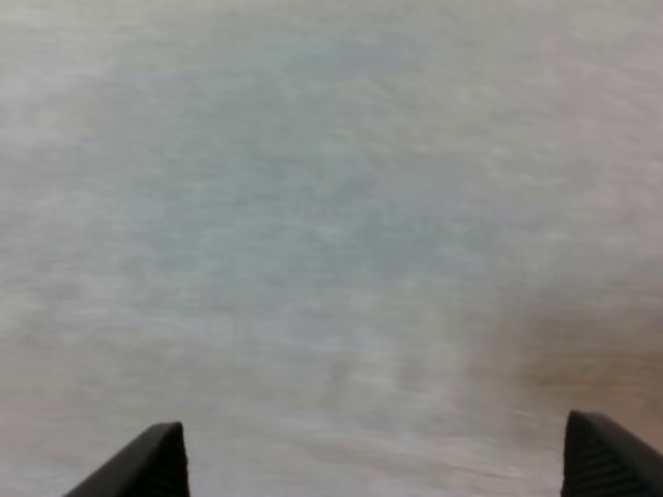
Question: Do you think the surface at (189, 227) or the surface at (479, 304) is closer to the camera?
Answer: The surface at (479, 304)

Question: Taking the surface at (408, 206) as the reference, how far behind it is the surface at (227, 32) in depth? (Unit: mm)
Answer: 65 mm

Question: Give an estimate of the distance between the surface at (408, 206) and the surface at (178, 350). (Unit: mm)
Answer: 154 mm

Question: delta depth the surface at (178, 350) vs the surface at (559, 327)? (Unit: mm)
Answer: 78 mm

